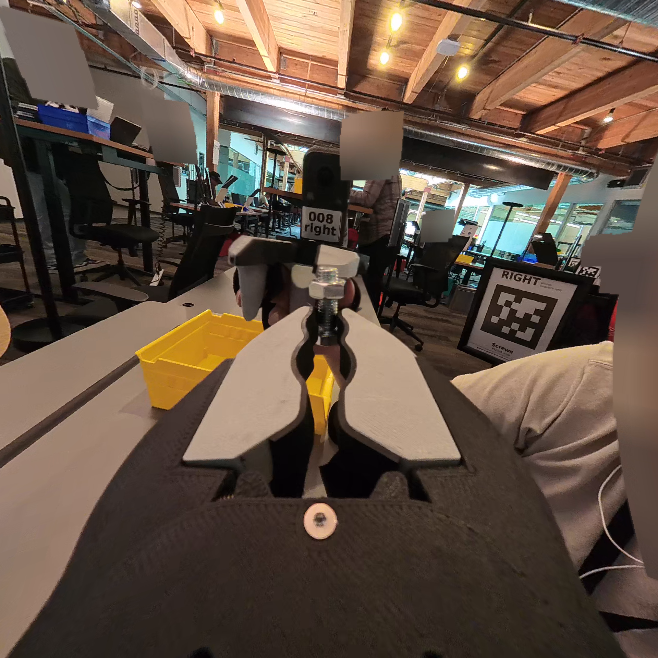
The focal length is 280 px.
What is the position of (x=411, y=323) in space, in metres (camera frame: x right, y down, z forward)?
(0.992, -0.068, 3.307)

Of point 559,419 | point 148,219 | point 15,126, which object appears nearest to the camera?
point 559,419

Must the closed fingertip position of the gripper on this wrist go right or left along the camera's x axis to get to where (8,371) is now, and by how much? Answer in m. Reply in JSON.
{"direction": "left", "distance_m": 0.528}

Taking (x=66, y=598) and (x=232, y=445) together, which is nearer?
(x=66, y=598)

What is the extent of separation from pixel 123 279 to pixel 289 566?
133.76 inches

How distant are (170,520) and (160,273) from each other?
118.47 inches

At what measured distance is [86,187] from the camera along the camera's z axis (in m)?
2.237

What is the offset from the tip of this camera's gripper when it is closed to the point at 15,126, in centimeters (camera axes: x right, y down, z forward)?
(-145.5, -93.0, 113.6)

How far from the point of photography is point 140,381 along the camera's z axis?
493 mm

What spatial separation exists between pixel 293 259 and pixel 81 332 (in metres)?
0.634

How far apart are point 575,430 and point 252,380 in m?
0.368

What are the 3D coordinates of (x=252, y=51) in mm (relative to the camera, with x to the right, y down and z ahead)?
(-1362, -4925, 4907)

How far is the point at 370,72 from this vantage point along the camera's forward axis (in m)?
4.880

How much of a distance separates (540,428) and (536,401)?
3.0 centimetres

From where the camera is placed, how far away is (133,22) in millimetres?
3470

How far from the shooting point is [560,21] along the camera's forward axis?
298.7 centimetres

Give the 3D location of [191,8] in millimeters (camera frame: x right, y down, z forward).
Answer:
(-2066, -4809, 4145)

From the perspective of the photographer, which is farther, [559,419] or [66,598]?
[559,419]

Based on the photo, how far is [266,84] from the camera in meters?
4.935

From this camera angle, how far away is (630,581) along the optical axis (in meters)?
0.248

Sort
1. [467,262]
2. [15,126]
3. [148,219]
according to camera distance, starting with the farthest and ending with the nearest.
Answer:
[467,262]
[148,219]
[15,126]

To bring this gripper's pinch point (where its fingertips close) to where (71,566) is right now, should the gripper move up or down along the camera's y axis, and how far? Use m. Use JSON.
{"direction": "down", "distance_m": 0.050}

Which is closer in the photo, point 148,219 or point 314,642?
point 314,642

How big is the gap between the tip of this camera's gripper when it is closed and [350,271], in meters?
0.040

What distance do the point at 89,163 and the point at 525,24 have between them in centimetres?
394.5

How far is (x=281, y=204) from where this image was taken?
6.795 feet

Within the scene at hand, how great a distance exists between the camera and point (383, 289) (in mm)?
2374
